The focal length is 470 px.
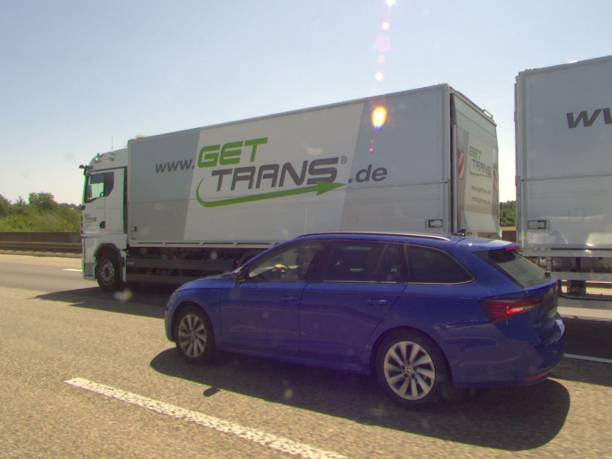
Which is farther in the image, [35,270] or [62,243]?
[62,243]

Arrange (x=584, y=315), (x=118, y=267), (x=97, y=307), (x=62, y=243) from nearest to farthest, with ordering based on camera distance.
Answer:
(x=584, y=315) → (x=97, y=307) → (x=118, y=267) → (x=62, y=243)

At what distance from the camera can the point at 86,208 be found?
42.8 ft

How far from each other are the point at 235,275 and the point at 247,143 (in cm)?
451

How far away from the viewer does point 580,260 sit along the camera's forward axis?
626 cm

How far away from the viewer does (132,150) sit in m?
11.9

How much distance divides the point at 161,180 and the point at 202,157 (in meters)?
1.41

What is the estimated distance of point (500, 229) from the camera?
847 cm

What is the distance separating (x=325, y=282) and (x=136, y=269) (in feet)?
28.2

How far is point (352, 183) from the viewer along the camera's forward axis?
8.01 meters

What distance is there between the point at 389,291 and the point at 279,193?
523 centimetres

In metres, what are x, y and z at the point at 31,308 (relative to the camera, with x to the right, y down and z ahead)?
(-5.39, 1.50, 9.95)

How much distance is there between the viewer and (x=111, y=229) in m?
12.4

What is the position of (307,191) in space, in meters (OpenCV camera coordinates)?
(0.04, -0.67, 8.61)

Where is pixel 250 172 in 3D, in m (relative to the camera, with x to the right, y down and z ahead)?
(-1.08, -1.09, 9.49)

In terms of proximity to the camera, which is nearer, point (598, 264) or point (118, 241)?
point (598, 264)

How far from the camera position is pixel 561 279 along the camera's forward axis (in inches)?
163

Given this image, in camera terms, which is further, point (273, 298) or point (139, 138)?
point (139, 138)

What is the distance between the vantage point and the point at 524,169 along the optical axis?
245 inches

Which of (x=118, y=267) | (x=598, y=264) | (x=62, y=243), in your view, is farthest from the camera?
(x=62, y=243)

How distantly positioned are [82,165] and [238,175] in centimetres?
543

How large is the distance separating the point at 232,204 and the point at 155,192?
247 cm

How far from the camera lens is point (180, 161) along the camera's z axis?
10603mm
